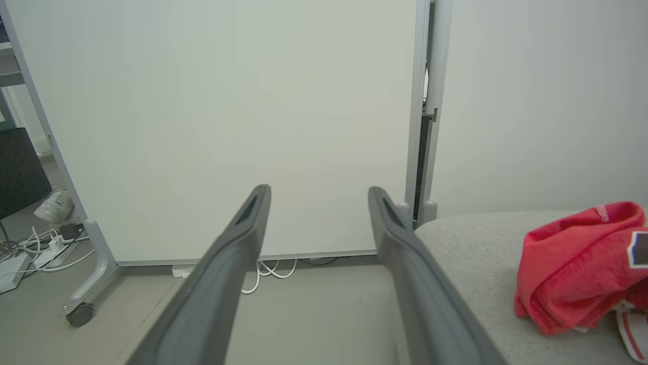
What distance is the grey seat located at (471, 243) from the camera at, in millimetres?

368 millimetres

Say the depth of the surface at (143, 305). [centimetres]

73.5 centimetres

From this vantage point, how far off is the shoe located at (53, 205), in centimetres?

107.5 centimetres

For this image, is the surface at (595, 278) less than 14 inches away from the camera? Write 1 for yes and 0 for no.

1

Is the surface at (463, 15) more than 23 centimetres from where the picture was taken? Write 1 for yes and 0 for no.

1

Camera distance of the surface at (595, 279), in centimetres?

18.4 centimetres

